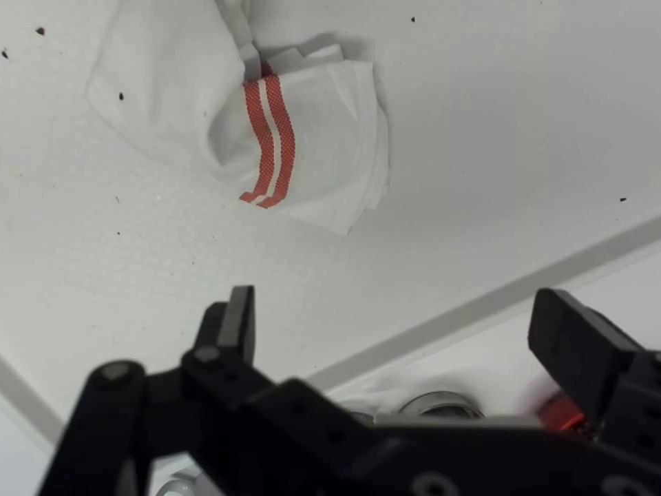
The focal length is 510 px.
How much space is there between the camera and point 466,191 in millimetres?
427

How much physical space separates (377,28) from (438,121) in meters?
0.084

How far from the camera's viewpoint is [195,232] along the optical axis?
40.5 cm

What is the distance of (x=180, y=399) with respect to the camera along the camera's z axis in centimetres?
10.8

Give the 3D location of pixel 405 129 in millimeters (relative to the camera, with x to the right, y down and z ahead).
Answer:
(57, -91, 395)

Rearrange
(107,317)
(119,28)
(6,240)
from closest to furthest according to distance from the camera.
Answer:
1. (119,28)
2. (6,240)
3. (107,317)

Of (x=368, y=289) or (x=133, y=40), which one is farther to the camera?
(x=368, y=289)

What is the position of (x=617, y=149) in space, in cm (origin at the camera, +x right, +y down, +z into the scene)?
(23.3, -8.1, 43.0)

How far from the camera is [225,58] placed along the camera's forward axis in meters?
0.348

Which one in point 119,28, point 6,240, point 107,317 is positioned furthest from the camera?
point 107,317

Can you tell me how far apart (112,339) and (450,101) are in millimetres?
346

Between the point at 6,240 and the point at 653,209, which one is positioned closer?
the point at 6,240

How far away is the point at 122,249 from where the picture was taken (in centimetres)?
40.3

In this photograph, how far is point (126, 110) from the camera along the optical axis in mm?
354

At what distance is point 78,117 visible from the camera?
35.5cm

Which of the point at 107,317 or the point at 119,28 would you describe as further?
the point at 107,317

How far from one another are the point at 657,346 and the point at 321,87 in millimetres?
433

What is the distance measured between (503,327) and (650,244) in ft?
0.459

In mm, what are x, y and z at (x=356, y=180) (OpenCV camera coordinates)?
(20, -54, 406)

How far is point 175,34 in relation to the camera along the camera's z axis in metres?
0.337

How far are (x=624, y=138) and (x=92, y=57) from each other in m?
0.413

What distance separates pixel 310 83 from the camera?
14.17 inches

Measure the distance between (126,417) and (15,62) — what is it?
1.113 feet
